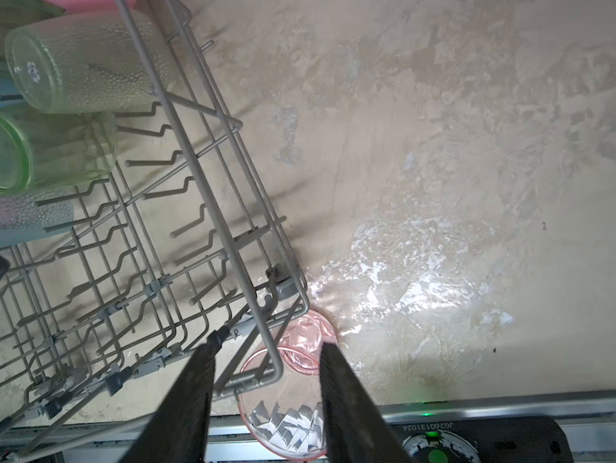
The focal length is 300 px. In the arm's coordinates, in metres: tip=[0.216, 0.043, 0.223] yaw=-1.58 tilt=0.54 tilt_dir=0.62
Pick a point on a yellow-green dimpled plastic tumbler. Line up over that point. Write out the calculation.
Yellow-green dimpled plastic tumbler: pixel (28, 149)
Where the gripper would land: (334, 241)
Error right in the picture ≈ -0.219 m
Error up in the picture ≈ 0.079 m
Picture right, in the arm's axes = (cos(yaw), sin(yaw)) = (cos(-1.58), sin(-1.58)) = (-0.009, -1.000)
Picture up, in the arm's axes = (-sin(yaw), cos(yaw)) = (1.000, -0.009)
Move = error right × picture right + error up × picture up = -0.219 × (-0.009, -1.000) + 0.079 × (1.000, -0.009) = (0.081, 0.218) m
New position = tip + move = (0.216, 0.043) + (0.081, 0.218) = (0.297, 0.261) m
Distance to move = √(0.081² + 0.218²) = 0.233 m
Lined up before the move (within 0.02 m)? 0.233 ≥ 0.02, so no
